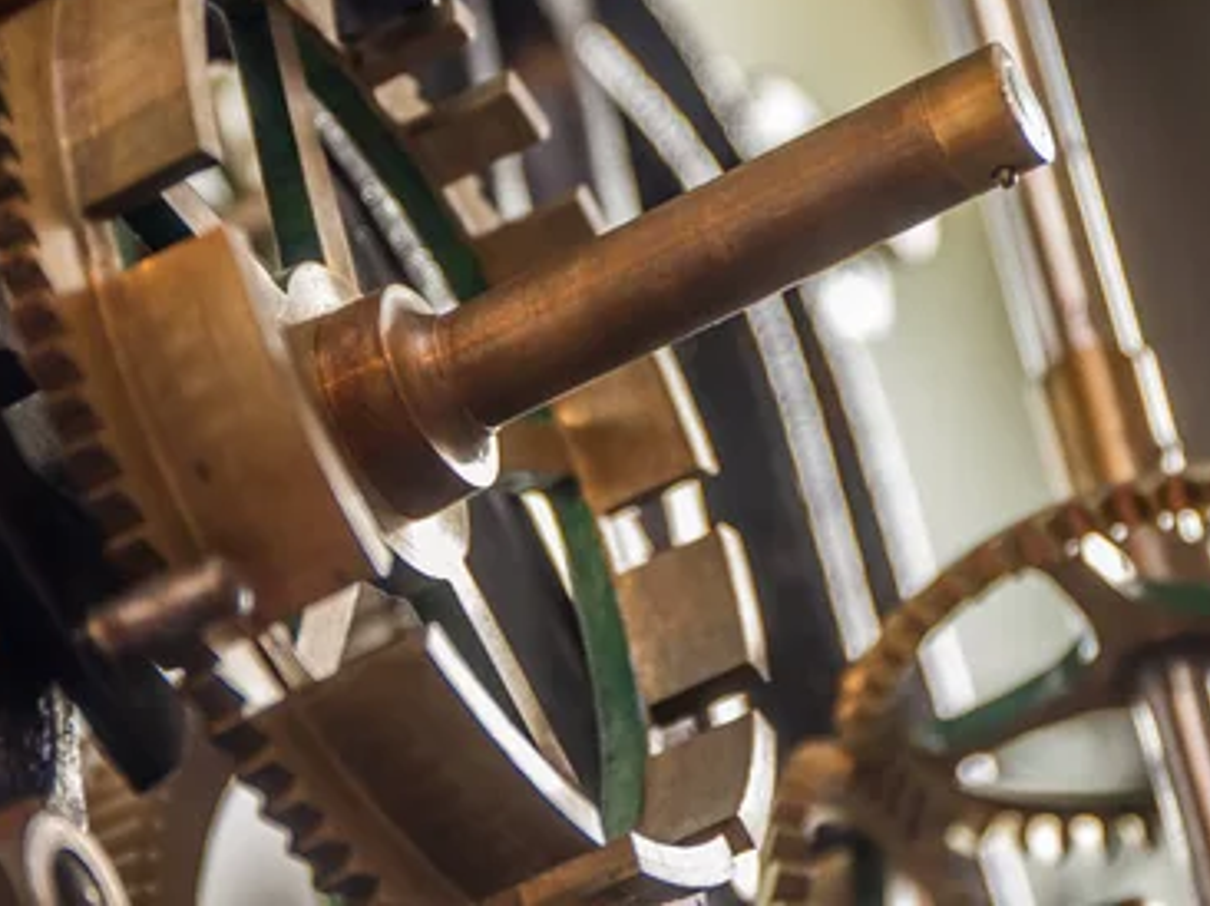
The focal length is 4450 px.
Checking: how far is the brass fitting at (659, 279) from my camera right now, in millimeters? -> 945 mm or so.
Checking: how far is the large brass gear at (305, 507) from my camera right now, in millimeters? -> 943 mm or so.
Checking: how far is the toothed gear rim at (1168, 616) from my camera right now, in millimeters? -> 1205 mm or so.
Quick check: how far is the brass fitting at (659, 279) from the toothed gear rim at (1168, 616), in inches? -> Around 12.2 in, point to point.
